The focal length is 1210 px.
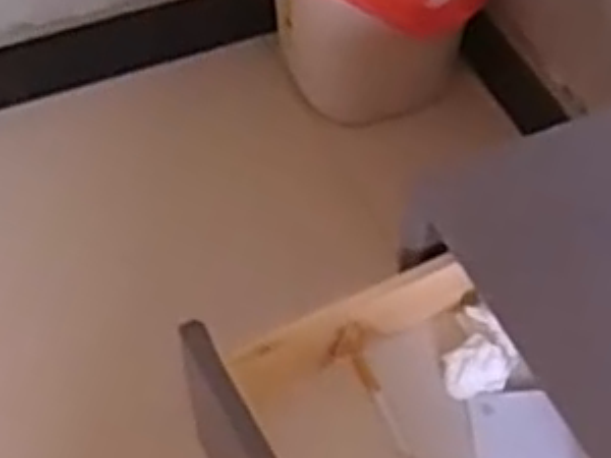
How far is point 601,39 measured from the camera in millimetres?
1254

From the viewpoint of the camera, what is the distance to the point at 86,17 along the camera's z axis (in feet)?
4.60

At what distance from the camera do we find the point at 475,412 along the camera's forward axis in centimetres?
82.0

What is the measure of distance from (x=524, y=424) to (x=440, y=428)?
5.6 cm

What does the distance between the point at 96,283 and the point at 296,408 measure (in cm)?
79.8

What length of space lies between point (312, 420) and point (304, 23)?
0.68 m

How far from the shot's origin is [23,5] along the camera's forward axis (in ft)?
4.42

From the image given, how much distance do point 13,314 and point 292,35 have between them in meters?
0.52

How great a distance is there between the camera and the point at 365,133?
57.56 inches

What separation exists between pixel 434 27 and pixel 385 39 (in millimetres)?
56

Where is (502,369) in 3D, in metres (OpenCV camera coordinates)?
(0.133, 0.095, 0.821)

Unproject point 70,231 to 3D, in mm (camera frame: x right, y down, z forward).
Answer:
(-299, 2, 1539)

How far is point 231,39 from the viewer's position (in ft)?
4.91

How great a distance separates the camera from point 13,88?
146.3cm

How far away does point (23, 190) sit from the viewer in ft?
4.97

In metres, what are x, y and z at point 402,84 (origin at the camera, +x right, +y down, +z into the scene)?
(0.111, -0.166, 1.380)

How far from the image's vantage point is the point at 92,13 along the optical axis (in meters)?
1.40
